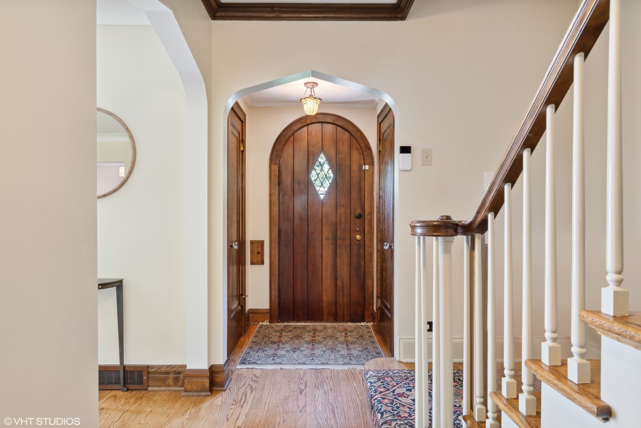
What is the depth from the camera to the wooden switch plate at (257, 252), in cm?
400.5
